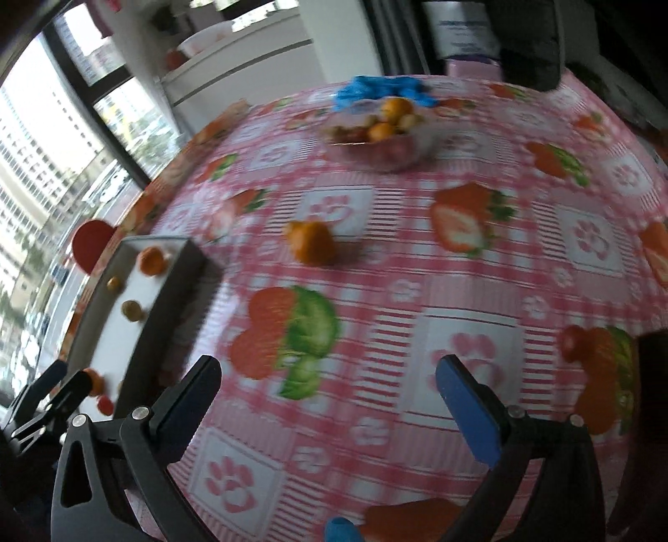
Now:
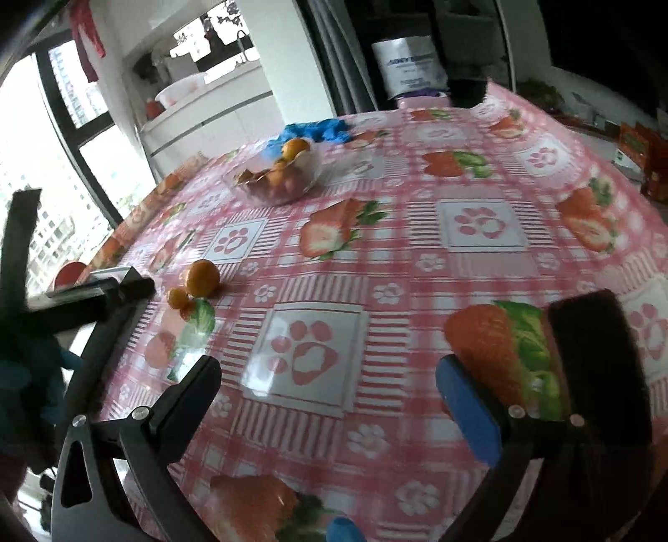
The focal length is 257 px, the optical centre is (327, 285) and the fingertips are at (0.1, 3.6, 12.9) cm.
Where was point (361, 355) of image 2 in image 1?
[522, 374]
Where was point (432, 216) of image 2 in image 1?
[554, 223]
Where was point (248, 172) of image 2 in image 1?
[340, 128]
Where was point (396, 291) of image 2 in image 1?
[541, 305]
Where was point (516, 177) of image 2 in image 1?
[608, 192]
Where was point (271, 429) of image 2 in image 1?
[442, 453]
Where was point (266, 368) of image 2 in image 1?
[431, 388]
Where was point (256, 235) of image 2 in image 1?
[365, 208]
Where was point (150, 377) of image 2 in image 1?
[245, 390]
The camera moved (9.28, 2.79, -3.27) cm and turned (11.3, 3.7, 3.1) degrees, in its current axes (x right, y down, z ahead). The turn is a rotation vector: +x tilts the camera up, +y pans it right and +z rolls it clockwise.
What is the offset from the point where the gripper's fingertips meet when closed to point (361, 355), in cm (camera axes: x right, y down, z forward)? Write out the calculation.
Same point in image 1: (522, 374)
Lens distortion: too large to triangulate
Estimated depth ≈ 14.2 cm
Right of the camera = (x - centre x) · depth / focal length = (361 - 327) · 14.2 / 257 = 1.9 cm
Down from the camera = (y - centre y) · depth / focal length = (355 - 285) · 14.2 / 257 = 3.9 cm
From the fingertips = (right, down, depth) - fingertips = (1.9, 3.9, 14.2) - (0.1, 3.6, 12.9) = (1.8, 0.3, 1.3) cm
Would the fingertips close on that exact spot? maybe
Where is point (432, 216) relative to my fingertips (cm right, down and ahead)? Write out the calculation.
Same point in image 1: (554, 223)
Lens distortion: too large to triangulate
Estimated depth ≈ 20.2 cm
Right of the camera ≈ 9.0 cm
Down from the camera ≈ -5.9 cm
From the fingertips = (right, down, depth) - fingertips = (9.0, -5.9, 20.2) - (0.1, 3.6, 12.9) = (8.9, -9.5, 7.3) cm
Would the fingertips close on that exact spot? no
